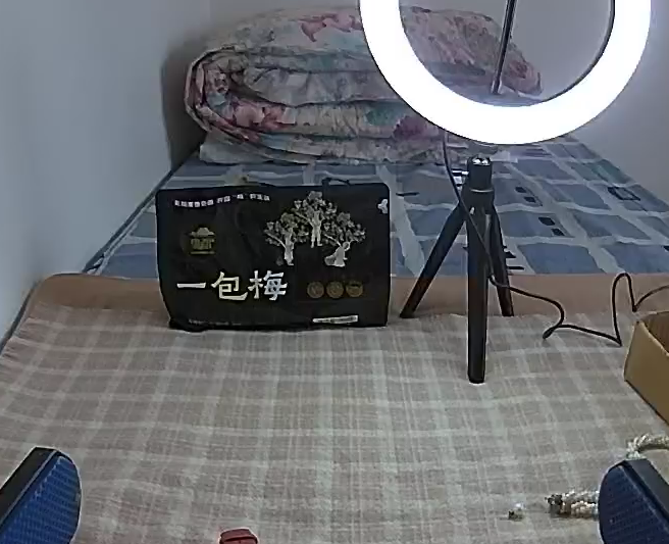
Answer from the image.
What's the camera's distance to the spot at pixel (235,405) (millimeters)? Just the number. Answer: 523
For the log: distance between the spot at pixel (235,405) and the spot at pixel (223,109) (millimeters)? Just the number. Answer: 847
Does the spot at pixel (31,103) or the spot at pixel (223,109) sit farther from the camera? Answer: spot at pixel (223,109)
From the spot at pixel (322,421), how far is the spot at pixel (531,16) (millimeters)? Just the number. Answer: 1519
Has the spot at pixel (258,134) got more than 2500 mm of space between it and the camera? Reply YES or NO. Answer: NO
